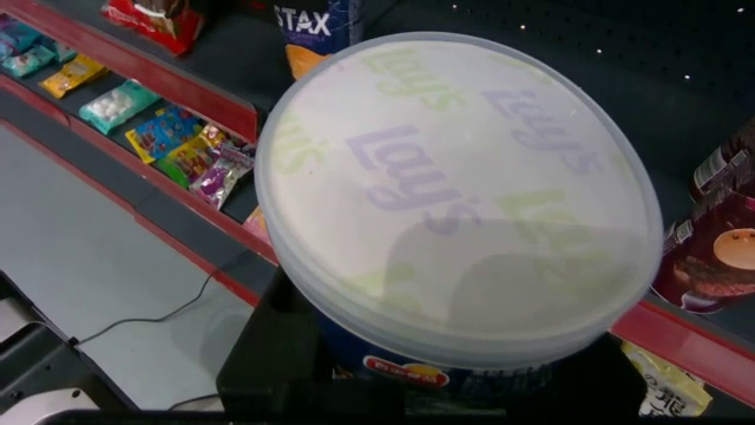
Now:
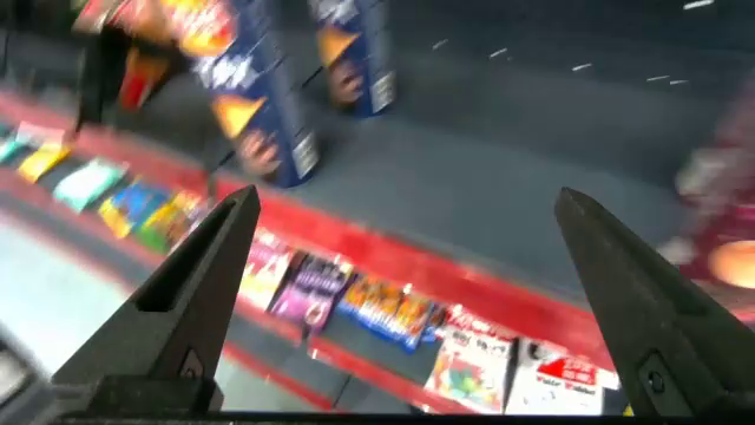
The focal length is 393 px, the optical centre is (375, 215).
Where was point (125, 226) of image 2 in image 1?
[148, 155]
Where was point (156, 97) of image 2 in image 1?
[209, 34]
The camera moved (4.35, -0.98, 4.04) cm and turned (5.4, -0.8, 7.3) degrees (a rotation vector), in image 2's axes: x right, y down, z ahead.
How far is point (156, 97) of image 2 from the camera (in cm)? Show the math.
Match in image 1: (209, 34)
Lens distortion: small
Corrected for the turn = (209, 34) rotated by (-5.4, 0.8, -7.3) degrees = (203, 99)
Parallax in x = 203 - 156 = 47 px
Pixels from centre = 203 - 375 = -172 px
Depth = (focal length * move right - pixels from centre * move ahead) / parallax = (393 * 4.35 - (-172) * 4.04) / 47 = (1709.55 - (-694.88)) / 47 = 2404.43 / 47 = 51.2 cm
